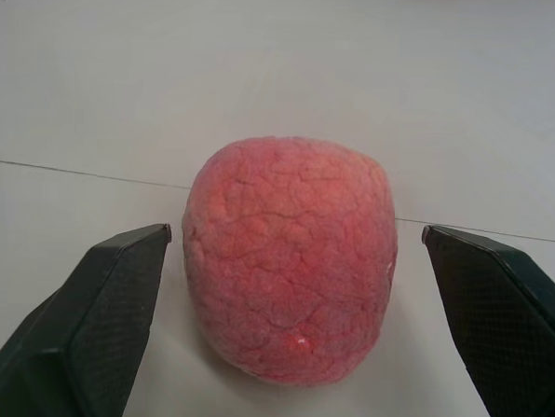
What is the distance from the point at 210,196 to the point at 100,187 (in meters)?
0.077

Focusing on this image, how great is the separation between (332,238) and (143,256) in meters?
0.040

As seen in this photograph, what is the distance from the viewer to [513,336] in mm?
65

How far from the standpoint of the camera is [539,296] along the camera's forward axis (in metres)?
0.062

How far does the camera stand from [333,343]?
3.13 inches

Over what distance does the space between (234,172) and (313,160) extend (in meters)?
0.019

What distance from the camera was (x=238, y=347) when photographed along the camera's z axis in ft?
0.265

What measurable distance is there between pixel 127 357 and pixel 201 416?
0.035m

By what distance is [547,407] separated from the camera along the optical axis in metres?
0.058

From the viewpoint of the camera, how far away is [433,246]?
9.1cm

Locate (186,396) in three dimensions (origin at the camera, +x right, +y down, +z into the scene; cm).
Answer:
(-2.4, 4.9, 9.5)

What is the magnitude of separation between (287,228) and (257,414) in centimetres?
5.3

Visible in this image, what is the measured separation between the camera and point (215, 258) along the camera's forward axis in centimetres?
8.1

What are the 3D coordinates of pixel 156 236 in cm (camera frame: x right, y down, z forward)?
(-2.7, 0.6, 8.3)

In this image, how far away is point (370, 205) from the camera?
0.085m

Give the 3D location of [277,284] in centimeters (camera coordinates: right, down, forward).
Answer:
(0.0, 1.6, 7.7)

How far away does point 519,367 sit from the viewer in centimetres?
6.3
